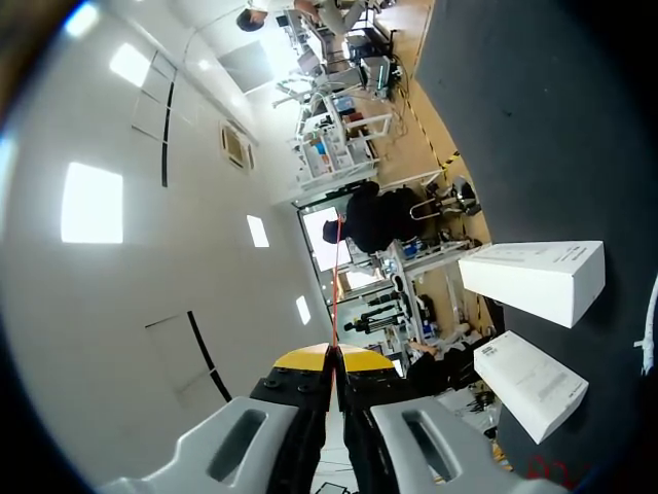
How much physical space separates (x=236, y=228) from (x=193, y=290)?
1.42m

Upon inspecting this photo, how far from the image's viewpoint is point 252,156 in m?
4.19

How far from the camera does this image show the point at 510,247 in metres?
0.29

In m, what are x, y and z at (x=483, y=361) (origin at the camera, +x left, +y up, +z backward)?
(-0.309, -0.228, -0.328)

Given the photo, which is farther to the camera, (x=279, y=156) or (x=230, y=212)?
(x=279, y=156)

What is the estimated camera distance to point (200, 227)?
214.4cm

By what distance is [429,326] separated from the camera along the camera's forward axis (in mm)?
3765

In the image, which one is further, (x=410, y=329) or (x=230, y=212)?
(x=230, y=212)

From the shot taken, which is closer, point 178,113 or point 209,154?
point 178,113

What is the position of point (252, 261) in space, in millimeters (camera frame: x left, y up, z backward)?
(1286, -155, -3224)

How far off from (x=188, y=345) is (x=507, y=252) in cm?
211.8

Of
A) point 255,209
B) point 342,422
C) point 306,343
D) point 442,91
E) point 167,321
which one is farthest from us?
point 306,343

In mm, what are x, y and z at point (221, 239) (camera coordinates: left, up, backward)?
(1461, 164, -2532)

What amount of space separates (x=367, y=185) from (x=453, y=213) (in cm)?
79.6

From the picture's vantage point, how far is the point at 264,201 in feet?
14.42

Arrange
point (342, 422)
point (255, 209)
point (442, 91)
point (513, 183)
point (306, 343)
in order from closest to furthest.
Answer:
point (513, 183) → point (442, 91) → point (342, 422) → point (255, 209) → point (306, 343)

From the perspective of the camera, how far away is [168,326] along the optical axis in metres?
1.30

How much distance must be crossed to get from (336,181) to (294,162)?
1079mm

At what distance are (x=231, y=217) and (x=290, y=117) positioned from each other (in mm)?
3283

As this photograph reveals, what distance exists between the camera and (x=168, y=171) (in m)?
1.67

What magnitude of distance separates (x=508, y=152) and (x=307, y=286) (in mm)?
5796

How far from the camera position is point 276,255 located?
424.1 cm

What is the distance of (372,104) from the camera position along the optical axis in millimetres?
2923
